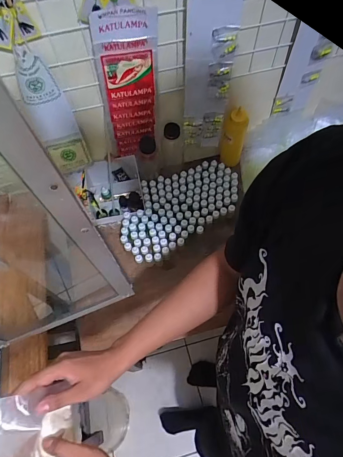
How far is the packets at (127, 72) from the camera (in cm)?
70.4
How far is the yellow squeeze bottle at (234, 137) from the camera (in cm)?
88.9
